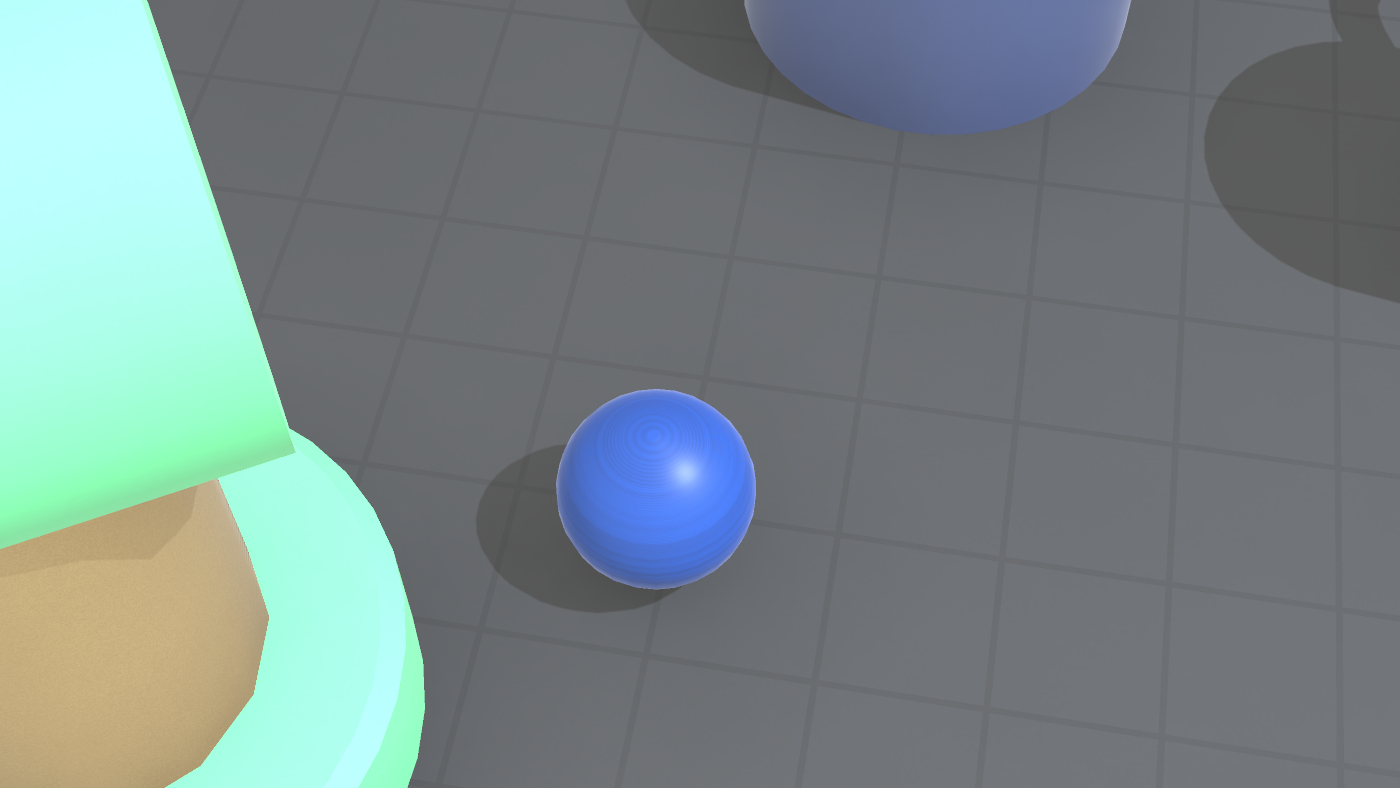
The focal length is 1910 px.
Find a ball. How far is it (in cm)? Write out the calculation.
Pixel: (656, 489)
Opposite edges: (647, 390), (665, 588)
Size in pixels = sqrt((665 - 647)**2 + (588 - 390)**2) = 199 px
Real size ~ 3.9 cm
Depth = focal length * real size / size in pixels = 1910 * 3.9 / 199 = 37.4 cm
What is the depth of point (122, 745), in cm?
31.3
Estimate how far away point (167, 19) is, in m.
0.483
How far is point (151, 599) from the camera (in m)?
0.294
